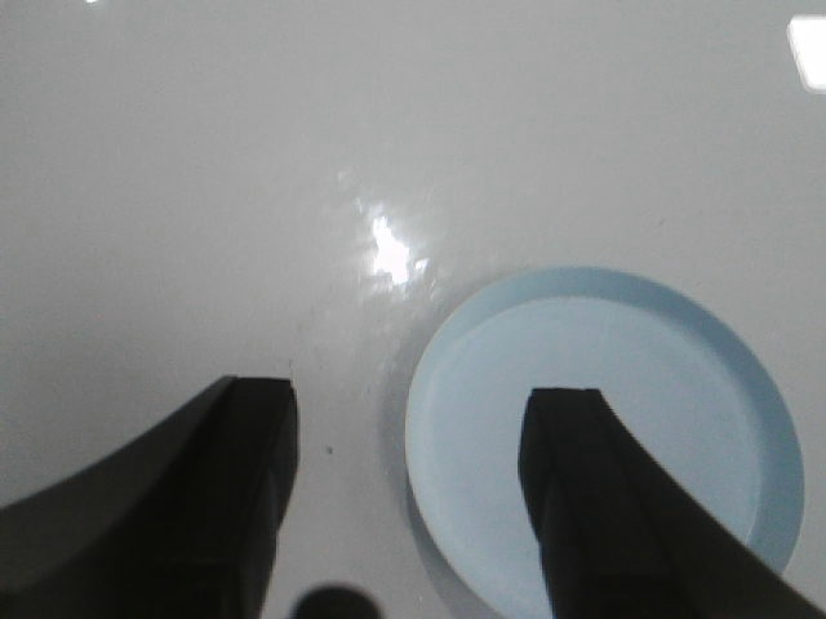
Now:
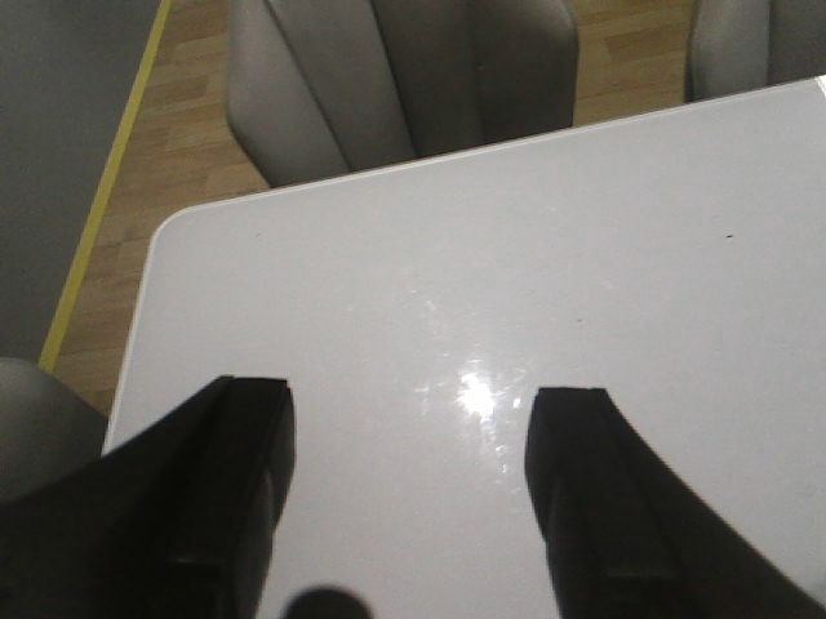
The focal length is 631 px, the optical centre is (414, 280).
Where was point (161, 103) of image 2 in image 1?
out of view
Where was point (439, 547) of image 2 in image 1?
[416, 176]
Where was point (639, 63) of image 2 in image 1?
out of view
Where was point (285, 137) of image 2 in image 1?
out of view
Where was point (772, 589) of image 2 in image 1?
on the gripper
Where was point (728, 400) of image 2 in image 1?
[787, 84]
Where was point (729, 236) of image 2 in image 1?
out of view
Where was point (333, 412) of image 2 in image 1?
[298, 24]
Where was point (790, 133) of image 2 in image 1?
out of view
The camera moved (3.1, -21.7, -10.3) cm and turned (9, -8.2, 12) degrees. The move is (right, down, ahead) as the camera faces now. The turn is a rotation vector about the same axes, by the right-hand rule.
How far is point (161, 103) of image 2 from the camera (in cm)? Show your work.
Match in image 1: out of view, so can't triangulate
Depth ≈ 234.3 cm
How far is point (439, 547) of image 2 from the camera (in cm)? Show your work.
Match in image 1: (416, 176)
Lens distortion: small
Corrected for the turn = (416, 176) rotated by (-9, 8.2, -12) degrees = (494, 267)
Parallax in y = 267 - 547 = -280 px
Pixels from centre = 267 - 280 = -13 px
Depth = (focal length · move down - pixels from centre · move ahead) / parallax = (631 · (-21.7) - (-13) · (-10.3)) / (-280) = (-13692.7 - 133.9) / (-280) = -13826.6 / (-280) = 49.4 cm
